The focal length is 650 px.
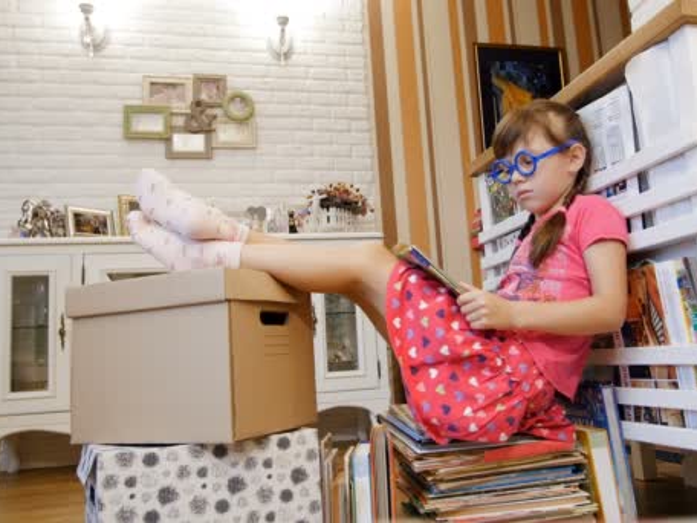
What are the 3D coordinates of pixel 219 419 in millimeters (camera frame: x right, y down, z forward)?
(-223, 275, 1138)

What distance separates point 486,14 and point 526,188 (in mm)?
2612

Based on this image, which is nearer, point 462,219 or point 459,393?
point 459,393

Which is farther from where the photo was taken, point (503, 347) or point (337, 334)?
point (337, 334)

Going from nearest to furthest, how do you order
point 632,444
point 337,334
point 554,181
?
point 554,181, point 632,444, point 337,334

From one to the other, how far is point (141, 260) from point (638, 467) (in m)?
1.98

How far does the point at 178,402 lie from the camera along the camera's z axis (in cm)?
119

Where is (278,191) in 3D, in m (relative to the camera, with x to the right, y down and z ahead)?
(-0.35, -0.35, 3.27)

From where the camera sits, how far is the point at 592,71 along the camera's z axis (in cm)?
124

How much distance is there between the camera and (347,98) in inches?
134

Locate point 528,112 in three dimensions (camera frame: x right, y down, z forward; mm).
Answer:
(378, -313, 1340)

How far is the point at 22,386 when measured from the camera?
101 inches

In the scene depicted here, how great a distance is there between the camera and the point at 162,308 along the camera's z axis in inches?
48.9

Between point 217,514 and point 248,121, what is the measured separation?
245 cm

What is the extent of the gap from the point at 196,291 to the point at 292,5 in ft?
8.56

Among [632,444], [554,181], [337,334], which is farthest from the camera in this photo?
[337,334]

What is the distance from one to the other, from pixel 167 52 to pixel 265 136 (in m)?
0.63

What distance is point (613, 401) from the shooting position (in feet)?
4.06

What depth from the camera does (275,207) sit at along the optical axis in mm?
3208

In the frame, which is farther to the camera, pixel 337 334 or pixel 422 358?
pixel 337 334

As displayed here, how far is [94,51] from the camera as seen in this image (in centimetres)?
322

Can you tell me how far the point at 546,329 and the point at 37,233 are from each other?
2382 mm

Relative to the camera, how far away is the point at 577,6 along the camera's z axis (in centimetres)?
372
